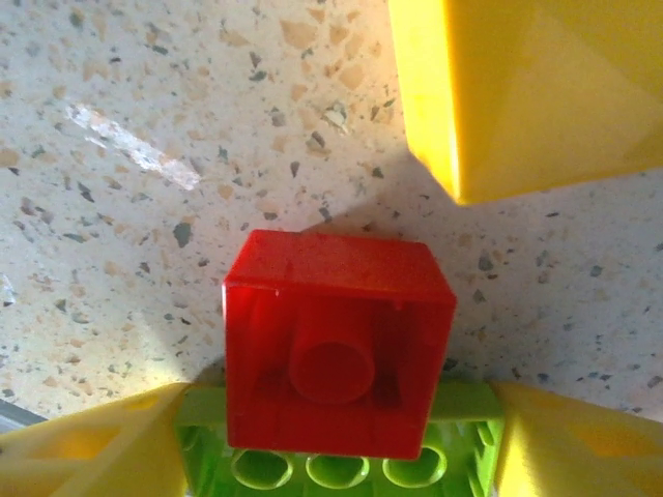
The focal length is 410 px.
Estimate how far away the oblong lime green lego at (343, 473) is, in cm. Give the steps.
Actual size ≈ 1.3 cm
Endpoints: (307, 471), (367, 475)
Size in pixels = sqrt((367 - 307)^2 + (475 - 471)^2) = 60 px
Distance = focal length * actual size / size in pixels = 410 * 1.3 / 60 = 8.9 cm
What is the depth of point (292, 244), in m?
0.07
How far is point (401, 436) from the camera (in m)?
0.07
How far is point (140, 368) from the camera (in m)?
0.09
